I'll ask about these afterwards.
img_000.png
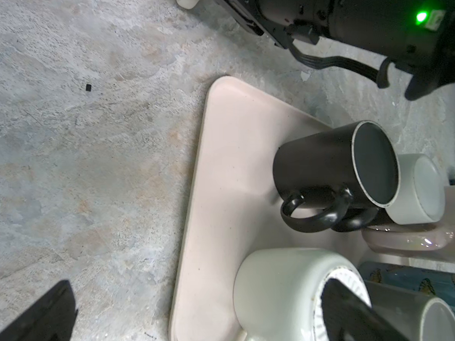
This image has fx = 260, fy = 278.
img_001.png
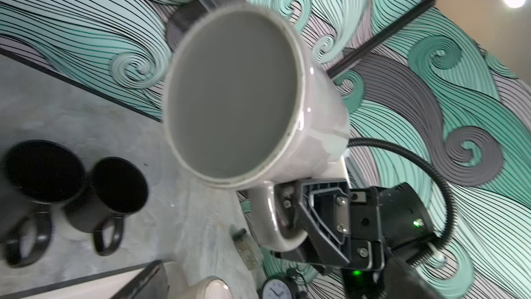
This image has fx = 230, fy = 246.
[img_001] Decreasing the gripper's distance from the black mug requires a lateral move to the left.
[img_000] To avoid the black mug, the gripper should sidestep left.
